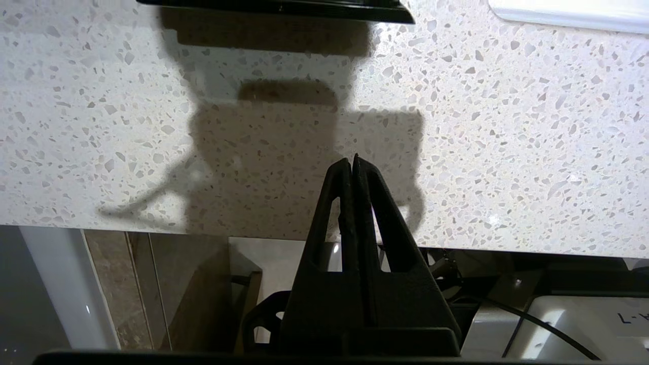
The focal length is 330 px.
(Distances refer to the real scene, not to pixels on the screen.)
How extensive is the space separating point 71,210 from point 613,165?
1.004ft

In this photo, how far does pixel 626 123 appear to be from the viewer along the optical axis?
0.171 meters

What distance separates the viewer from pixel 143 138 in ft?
0.550

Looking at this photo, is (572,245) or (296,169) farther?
(572,245)

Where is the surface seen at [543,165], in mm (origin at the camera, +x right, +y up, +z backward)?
(121, 12, -181)

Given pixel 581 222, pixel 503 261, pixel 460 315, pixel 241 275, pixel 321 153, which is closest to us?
pixel 321 153

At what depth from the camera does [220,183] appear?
18.1 centimetres

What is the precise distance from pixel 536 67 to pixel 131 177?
0.213 metres

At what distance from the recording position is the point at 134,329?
0.616m

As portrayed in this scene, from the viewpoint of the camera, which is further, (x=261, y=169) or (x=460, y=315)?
(x=460, y=315)

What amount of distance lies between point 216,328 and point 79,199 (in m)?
1.146

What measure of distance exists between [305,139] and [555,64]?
126mm

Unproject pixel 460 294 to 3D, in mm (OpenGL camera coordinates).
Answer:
(146, -116, -355)

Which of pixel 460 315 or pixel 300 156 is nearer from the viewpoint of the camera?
pixel 300 156

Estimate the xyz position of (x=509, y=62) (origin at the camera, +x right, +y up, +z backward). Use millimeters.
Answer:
(88, 59, -156)

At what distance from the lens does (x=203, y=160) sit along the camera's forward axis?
17.4 centimetres

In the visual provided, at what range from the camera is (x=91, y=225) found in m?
0.191

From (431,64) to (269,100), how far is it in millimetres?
79

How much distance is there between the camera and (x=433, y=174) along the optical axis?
18.2 cm

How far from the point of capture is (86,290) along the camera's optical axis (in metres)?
0.534

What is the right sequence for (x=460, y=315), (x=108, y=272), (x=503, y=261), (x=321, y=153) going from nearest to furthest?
(x=321, y=153)
(x=460, y=315)
(x=503, y=261)
(x=108, y=272)

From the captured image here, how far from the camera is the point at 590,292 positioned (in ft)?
1.212

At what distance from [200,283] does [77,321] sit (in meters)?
0.387
